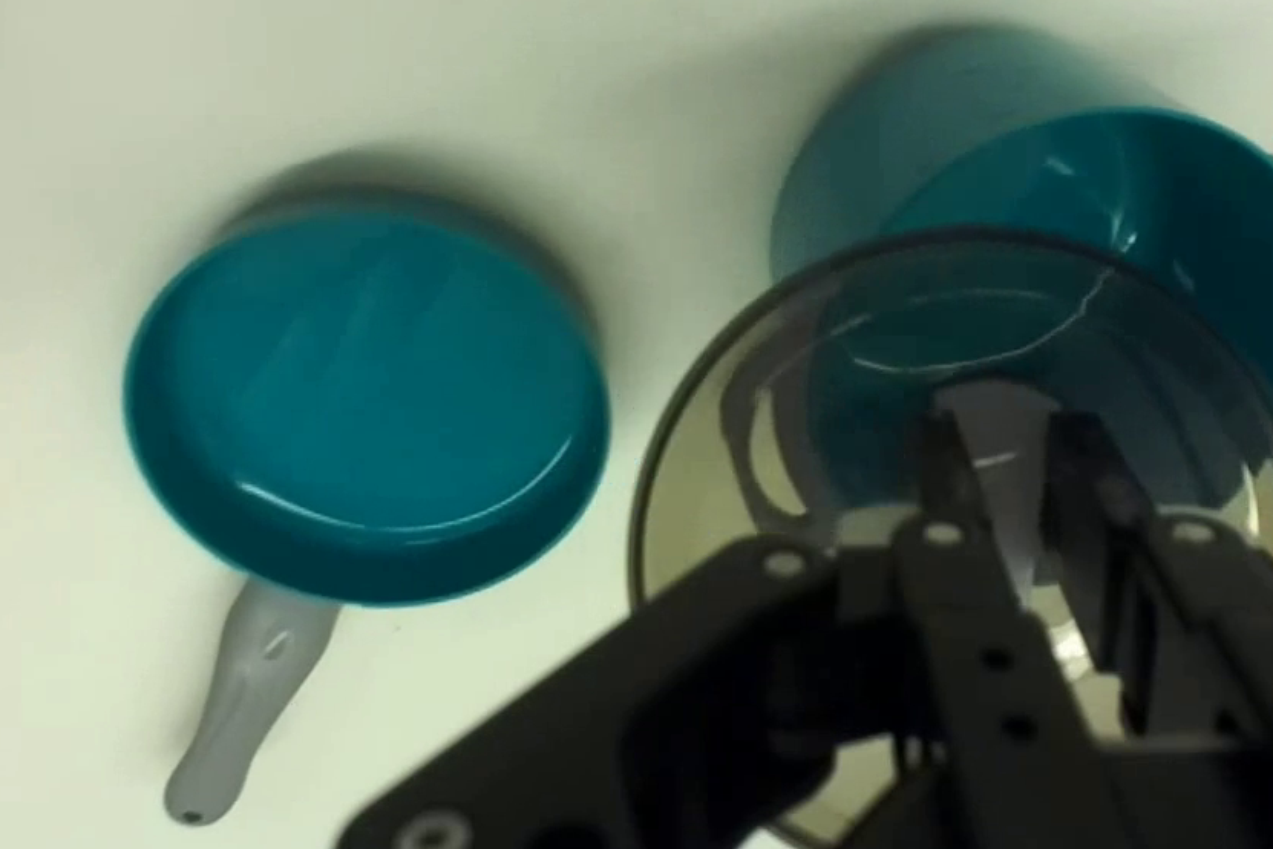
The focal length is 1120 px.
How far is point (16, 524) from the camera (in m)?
0.304
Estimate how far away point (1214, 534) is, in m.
0.129
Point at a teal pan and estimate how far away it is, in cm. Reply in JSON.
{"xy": [368, 396], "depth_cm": 29.5}
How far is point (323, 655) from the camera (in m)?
0.342
